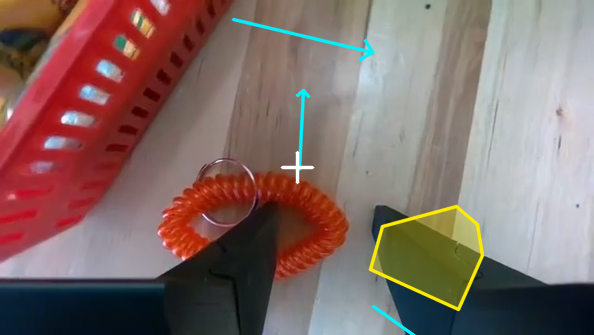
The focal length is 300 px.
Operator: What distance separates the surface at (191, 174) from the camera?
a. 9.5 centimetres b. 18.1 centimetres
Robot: a
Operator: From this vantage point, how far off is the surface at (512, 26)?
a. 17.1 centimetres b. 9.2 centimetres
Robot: b
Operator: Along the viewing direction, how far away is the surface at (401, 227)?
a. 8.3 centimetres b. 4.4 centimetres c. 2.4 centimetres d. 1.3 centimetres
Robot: a
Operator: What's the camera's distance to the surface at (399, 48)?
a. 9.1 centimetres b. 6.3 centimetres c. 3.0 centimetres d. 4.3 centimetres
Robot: a
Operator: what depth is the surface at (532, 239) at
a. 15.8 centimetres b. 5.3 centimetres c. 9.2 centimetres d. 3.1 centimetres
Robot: c
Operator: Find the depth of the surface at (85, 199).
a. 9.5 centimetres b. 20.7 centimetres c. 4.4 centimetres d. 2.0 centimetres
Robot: a
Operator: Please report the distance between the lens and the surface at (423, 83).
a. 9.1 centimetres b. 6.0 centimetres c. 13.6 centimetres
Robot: a
